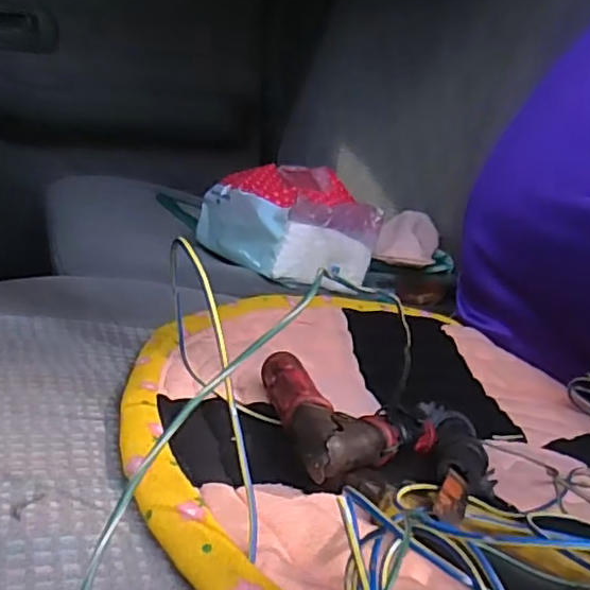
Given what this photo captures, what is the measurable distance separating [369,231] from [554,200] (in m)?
0.191

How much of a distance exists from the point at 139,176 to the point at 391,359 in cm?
86.2

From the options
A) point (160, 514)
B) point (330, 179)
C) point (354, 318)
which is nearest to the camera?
point (160, 514)

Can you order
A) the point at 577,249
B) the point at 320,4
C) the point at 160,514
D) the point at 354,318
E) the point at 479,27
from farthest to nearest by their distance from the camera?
the point at 320,4, the point at 479,27, the point at 354,318, the point at 577,249, the point at 160,514

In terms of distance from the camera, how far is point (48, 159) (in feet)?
3.946

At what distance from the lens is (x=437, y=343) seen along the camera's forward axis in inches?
22.51

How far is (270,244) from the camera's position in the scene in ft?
2.022

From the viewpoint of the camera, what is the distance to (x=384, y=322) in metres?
0.584

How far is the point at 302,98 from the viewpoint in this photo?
128.0 cm

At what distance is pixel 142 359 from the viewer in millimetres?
356

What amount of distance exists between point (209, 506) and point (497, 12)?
734 millimetres

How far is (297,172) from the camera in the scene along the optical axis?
71.5 centimetres

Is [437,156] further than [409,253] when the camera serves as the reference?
Yes

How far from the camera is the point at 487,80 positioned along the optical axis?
77.9cm

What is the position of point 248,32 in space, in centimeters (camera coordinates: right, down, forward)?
(-9.2, -52.2, 131.5)

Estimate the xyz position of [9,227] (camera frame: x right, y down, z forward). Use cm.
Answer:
(-51.7, -12.2, 120.6)

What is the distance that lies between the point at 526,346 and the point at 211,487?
358 mm

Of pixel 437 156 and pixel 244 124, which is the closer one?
pixel 437 156

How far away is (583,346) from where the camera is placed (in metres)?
0.468

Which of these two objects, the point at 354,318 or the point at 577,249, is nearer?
the point at 577,249

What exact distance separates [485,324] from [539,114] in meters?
0.185

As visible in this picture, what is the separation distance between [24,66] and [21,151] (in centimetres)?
14.6

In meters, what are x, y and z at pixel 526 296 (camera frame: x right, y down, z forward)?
(0.182, 0.001, 0.515)
